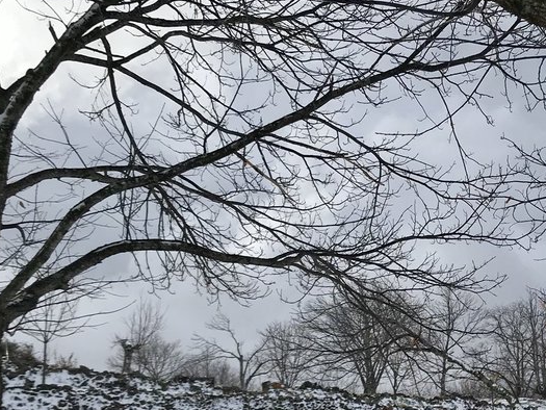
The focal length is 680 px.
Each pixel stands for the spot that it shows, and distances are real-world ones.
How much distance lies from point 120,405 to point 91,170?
594 inches

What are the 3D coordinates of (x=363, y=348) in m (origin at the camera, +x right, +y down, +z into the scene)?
(0.76, 1.21, 5.65)

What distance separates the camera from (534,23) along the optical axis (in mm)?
2908

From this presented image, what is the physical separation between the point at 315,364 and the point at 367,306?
241 cm

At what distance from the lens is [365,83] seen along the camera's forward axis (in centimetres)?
511

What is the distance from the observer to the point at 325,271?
5.59m

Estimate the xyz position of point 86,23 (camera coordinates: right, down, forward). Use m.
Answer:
(-1.32, -1.31, 5.59)

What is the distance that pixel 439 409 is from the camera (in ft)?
56.6

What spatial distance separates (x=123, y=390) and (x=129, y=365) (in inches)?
611

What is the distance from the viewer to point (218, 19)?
17.1ft

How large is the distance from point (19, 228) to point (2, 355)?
111 cm

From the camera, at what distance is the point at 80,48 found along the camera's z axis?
227 inches

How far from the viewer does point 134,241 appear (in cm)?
560

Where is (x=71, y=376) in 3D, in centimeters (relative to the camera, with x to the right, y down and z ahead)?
(-595, 522, 2147)

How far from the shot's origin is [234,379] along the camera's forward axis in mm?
51320

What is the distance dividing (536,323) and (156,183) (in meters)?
30.1

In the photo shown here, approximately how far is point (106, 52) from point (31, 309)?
6.95ft

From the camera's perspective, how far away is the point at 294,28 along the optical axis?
5.15m
